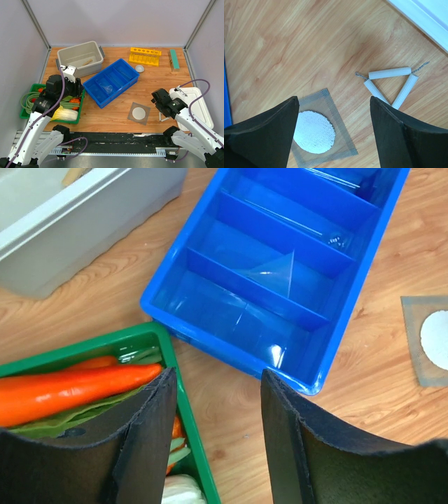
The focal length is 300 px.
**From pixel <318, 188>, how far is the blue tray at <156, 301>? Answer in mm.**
256 mm

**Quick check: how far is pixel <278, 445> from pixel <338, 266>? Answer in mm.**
326 mm

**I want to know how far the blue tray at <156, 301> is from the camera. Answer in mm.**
317 mm

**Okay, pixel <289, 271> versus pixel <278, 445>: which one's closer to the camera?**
Pixel <278, 445>

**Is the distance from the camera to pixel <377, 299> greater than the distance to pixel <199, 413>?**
Yes

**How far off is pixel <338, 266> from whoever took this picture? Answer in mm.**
377 mm

